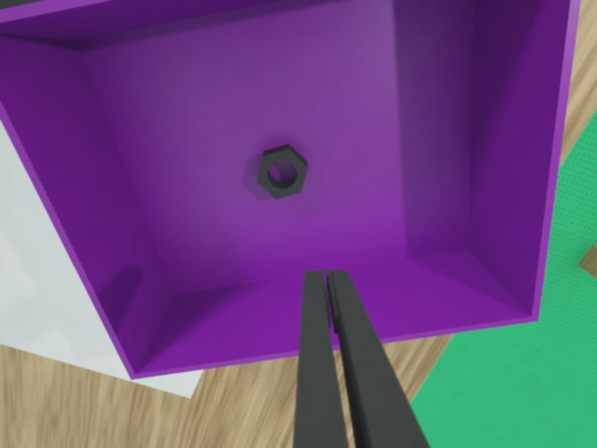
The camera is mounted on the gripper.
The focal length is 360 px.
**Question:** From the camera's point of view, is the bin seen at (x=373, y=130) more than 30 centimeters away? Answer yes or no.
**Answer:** no

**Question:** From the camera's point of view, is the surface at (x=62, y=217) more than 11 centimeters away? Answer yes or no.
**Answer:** yes

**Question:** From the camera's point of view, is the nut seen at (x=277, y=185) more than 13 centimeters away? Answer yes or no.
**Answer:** yes

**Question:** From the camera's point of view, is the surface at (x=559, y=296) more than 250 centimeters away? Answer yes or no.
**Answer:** no

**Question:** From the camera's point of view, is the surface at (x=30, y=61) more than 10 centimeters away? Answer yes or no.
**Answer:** yes

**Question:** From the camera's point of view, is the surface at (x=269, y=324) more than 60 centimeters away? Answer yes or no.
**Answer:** no

